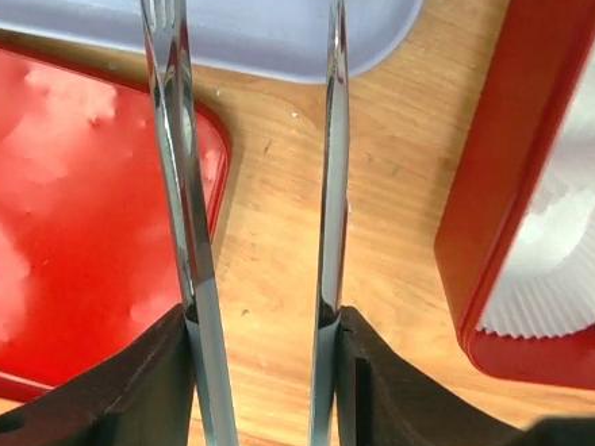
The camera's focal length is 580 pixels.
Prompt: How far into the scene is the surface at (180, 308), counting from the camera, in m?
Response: 0.135

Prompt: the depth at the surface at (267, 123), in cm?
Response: 22.5

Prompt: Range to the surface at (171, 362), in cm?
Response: 10.4

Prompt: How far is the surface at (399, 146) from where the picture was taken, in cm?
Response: 22.9

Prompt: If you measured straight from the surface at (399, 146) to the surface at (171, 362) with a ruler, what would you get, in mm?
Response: 150

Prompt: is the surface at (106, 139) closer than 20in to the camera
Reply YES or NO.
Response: YES

